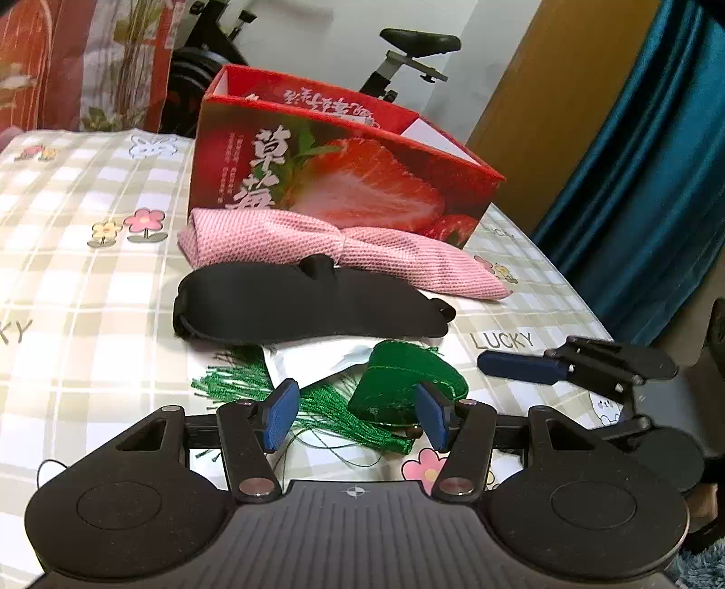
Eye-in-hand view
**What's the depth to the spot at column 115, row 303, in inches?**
~7.9 in

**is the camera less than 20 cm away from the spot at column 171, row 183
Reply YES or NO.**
NO

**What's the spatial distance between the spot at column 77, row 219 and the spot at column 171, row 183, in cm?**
~12.2 cm

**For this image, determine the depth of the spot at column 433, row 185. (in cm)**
~31.2 cm

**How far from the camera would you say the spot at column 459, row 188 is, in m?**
~0.322 m

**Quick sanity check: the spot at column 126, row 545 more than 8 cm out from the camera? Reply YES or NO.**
NO

